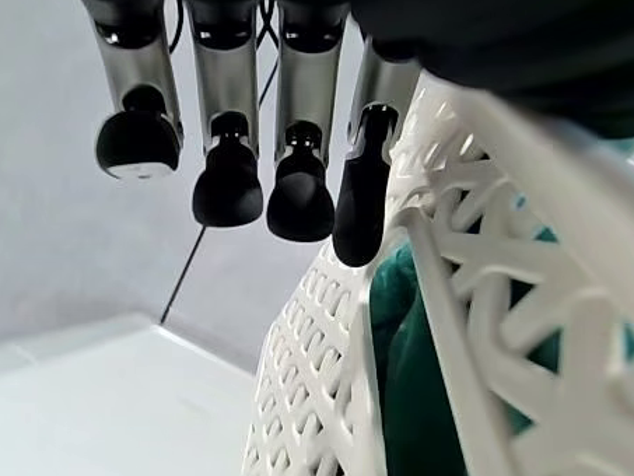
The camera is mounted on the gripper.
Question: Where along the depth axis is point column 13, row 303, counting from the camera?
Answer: 61.4 cm or so.

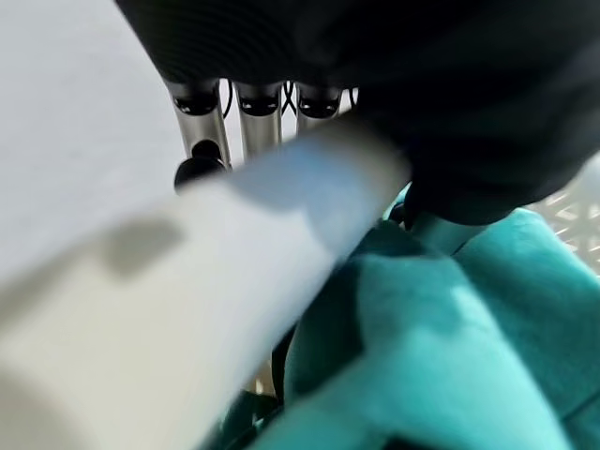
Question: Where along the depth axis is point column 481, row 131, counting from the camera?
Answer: 6.2 cm or so.

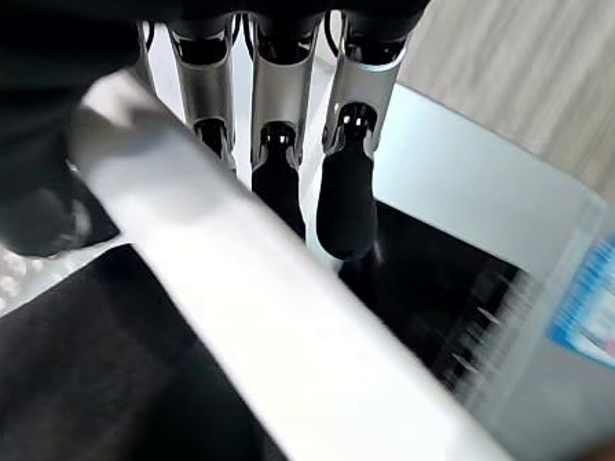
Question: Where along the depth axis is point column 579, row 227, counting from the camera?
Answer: 26.9 cm or so.

